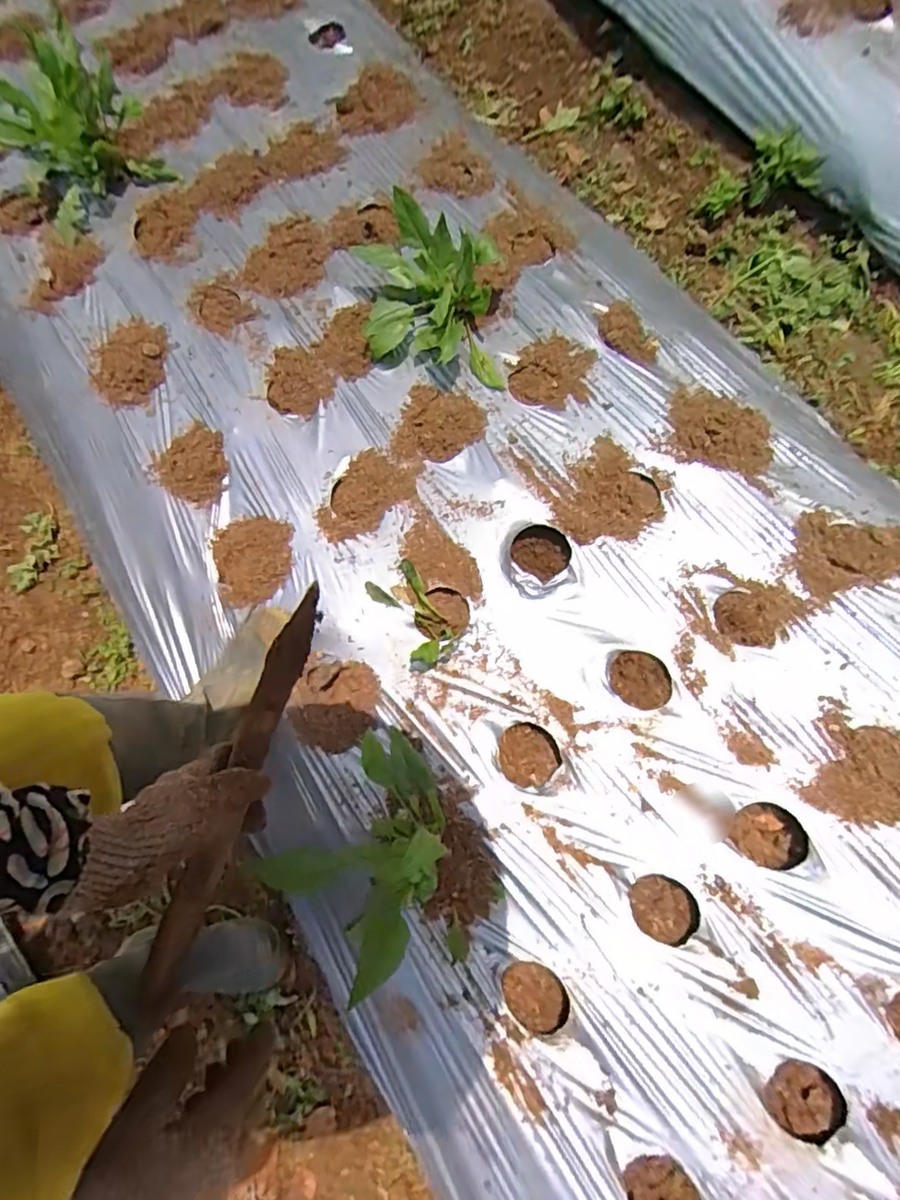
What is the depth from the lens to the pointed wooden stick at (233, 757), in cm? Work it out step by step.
Edge pixels: (312, 583), (147, 1015)
True span across the line of sight: about 35.7 cm
Span in pixels = sqrt((312 - 147)^2 + (1015 - 583)^2) = 462 px
Focal length: about 630 px
Distance = focal length * true span / span in pixels = 630 * 35.7 / 462 = 48.7 cm
